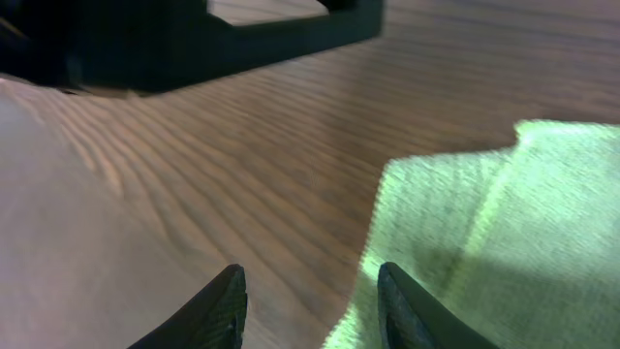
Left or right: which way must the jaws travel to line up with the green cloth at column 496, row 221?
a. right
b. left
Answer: a
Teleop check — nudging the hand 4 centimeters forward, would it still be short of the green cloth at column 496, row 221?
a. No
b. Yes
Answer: a
